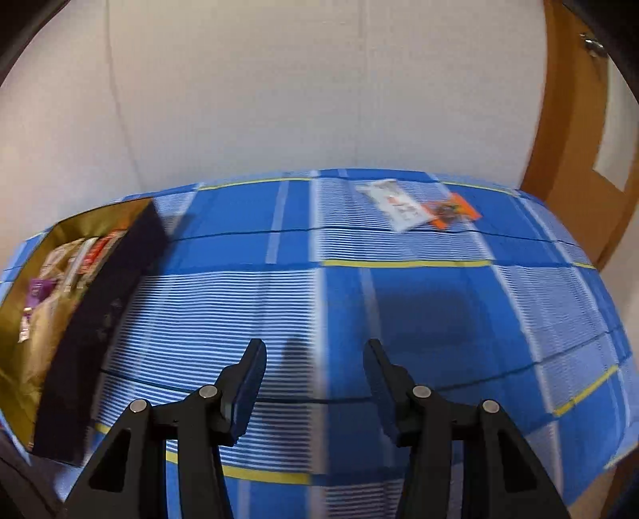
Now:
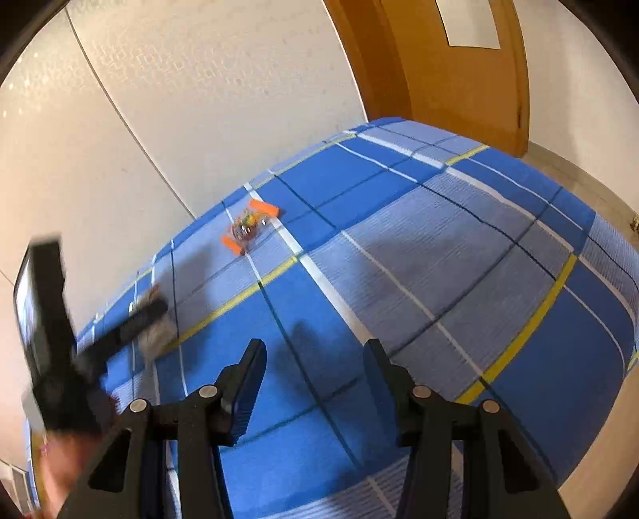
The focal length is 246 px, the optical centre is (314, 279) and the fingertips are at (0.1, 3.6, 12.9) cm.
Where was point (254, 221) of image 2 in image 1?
[459, 213]
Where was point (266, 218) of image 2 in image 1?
[463, 216]
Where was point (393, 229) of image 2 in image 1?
[546, 285]
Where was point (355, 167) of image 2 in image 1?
[521, 223]
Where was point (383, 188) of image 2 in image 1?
[539, 253]
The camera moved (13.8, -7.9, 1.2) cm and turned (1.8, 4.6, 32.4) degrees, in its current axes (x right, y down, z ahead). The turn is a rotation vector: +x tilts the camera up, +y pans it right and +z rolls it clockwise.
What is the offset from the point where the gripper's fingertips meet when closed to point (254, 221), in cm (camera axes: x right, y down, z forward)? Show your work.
In image 1: (459, 213)
Lens distortion: too large to triangulate
Depth by eye ≈ 22.7 cm
Right of the camera ≈ -5.7 cm
Down from the camera ≈ -5.5 cm
Offset = (right, down, depth) - fingertips = (-5.7, -5.5, 22.7) - (0.1, 3.6, 12.9) = (-5.8, -9.1, 9.8) cm
Between the fingers? no
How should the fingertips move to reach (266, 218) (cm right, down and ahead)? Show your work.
In image 1: (463, 216)
Lens distortion: too large to triangulate
Depth by eye ≈ 23.4 cm
Right of the camera ≈ -4.7 cm
Down from the camera ≈ -6.0 cm
Offset = (right, down, depth) - fingertips = (-4.7, -6.0, 23.4) - (0.1, 3.6, 12.9) = (-4.8, -9.6, 10.5) cm
Between the fingers? no
